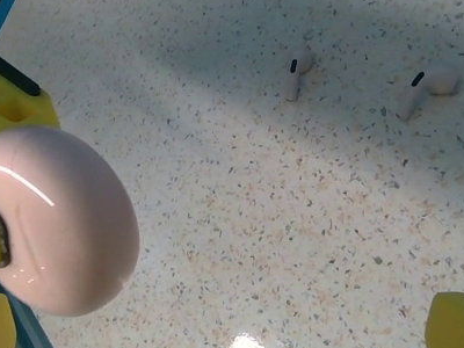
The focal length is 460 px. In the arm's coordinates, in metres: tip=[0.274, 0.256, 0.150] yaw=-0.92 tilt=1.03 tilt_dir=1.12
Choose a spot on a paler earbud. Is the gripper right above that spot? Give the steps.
Paler earbud: pixel (437, 79)
Spot straight below the gripper: (413, 328)
Offset right in the picture ≈ 0.033 m
Offset up in the picture ≈ 0.107 m
Picture right, in the arm's axes = (cos(yaw), sin(yaw)) = (cos(-0.92), sin(-0.92)) = (0.606, -0.796)
Picture up, in the arm's axes = (-sin(yaw), cos(yaw)) = (0.796, 0.606)
Move = offset right · picture right + offset up · picture up = 0.033 · (0.606, -0.796) + 0.107 · (0.796, 0.606) = (0.105, 0.039) m
New position = tip + move = (0.274, 0.256) + (0.105, 0.039) = (0.379, 0.295) m
Length of the move = √(0.105² + 0.039²) = 0.112 m
Lined up (within 0.02 m)? 0.112 ≥ 0.02, so no
